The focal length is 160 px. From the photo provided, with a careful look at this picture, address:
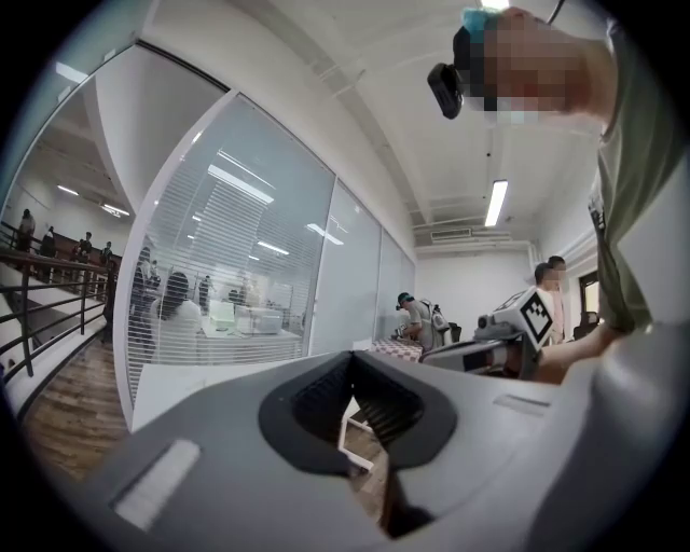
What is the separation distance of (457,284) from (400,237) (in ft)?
5.65

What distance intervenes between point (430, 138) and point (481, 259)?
2704 mm

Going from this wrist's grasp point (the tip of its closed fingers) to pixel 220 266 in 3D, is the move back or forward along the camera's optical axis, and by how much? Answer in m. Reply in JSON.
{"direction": "forward", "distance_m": 0.569}

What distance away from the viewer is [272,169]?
0.87 m

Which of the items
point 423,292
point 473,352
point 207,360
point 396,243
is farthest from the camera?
point 423,292

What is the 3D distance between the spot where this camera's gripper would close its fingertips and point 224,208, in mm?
922

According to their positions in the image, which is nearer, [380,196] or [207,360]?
[207,360]

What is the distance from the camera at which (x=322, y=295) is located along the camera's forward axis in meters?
1.23

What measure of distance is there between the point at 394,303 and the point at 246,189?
228.4cm

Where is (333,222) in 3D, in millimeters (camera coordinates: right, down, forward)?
(-109, -436, 1343)

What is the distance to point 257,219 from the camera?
82.6cm

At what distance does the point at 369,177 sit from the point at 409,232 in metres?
1.71

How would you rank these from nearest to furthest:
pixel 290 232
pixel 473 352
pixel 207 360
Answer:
pixel 473 352, pixel 207 360, pixel 290 232

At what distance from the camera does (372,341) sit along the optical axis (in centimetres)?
185.1

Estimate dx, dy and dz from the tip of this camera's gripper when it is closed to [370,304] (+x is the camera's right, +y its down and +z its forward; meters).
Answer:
(0.264, 0.298, 1.715)

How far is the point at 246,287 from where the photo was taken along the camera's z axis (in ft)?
2.58

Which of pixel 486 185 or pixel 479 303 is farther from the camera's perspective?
pixel 479 303

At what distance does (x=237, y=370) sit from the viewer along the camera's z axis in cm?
64.4

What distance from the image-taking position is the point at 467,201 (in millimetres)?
2434

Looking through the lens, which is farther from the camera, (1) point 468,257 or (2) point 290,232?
(1) point 468,257

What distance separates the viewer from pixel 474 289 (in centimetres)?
289.4

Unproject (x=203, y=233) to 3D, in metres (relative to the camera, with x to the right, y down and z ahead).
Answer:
(-0.666, -0.188, 0.602)

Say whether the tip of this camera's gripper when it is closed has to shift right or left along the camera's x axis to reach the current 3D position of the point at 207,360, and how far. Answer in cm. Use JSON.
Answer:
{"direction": "left", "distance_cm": 66.8}

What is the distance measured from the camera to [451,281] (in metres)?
3.18

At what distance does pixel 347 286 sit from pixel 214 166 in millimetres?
1294

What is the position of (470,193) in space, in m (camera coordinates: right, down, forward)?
(2.136, -1.386, 2.236)

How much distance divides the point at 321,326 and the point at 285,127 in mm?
1515
